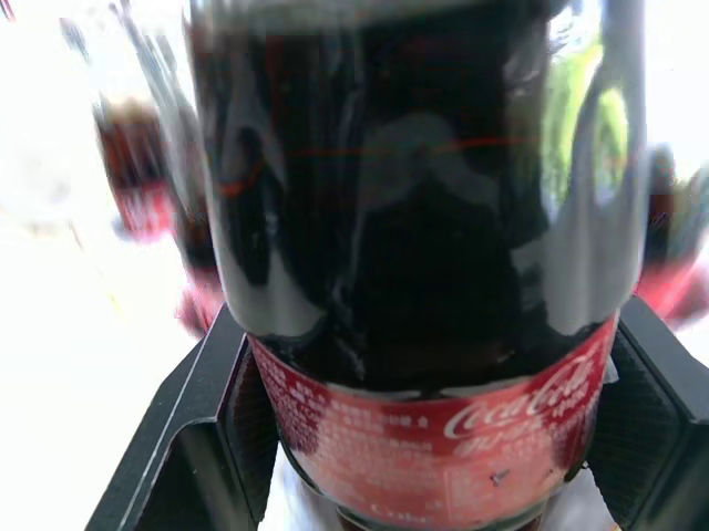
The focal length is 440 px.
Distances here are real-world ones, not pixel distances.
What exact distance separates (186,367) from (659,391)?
0.067 metres

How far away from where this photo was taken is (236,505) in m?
0.064

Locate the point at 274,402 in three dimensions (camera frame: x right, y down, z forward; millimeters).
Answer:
(-11, 20, 65)

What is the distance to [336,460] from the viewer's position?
0.192ft

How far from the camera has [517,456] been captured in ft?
0.184

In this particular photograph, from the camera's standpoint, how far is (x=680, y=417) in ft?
0.183

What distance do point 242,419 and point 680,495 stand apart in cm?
6.0

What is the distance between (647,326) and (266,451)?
0.063 m

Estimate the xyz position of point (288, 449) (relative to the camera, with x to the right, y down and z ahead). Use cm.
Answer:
(-0.9, 2.8, 6.6)

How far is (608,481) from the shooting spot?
0.216 feet

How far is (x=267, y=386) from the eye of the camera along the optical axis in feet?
0.210

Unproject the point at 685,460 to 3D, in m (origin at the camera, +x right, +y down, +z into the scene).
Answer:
(0.044, 0.025, 0.056)

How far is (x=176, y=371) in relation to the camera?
0.066 metres

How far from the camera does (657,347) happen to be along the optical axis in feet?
0.209

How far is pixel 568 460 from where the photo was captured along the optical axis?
0.202ft
